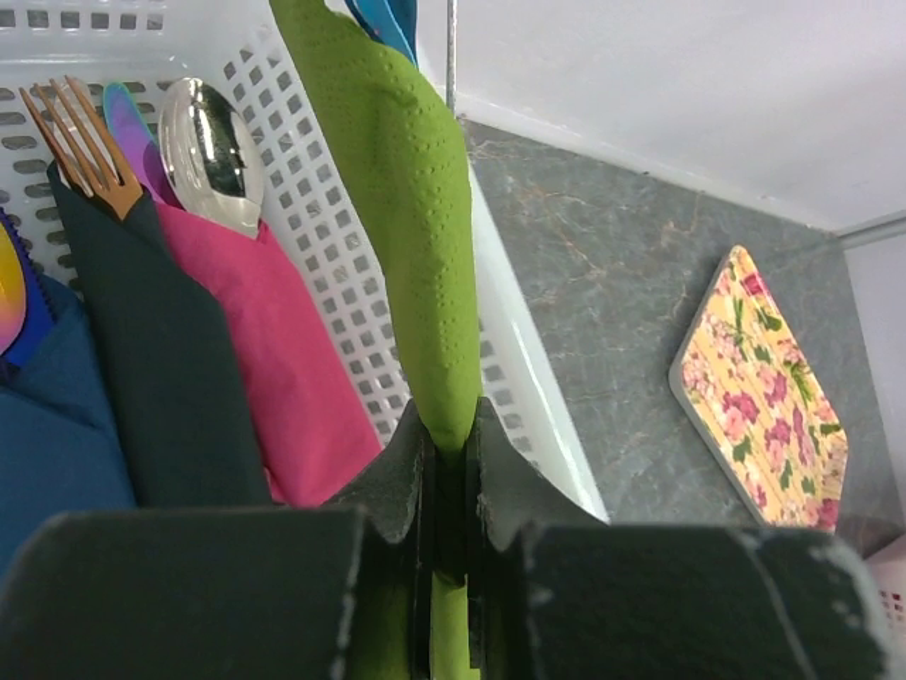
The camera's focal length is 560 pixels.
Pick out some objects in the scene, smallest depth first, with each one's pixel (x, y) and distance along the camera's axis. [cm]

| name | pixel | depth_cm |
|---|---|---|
| blue cloth pouch | [60, 449] | 18.3 |
| yellow pink utensil | [13, 295] | 18.4 |
| copper fork | [118, 187] | 20.8 |
| silver metal spoon | [211, 160] | 22.2 |
| purple utensil | [123, 119] | 22.8 |
| white plastic basket | [235, 46] | 23.4 |
| pink cloth pouch | [314, 431] | 23.5 |
| floral cutting board | [739, 373] | 53.0 |

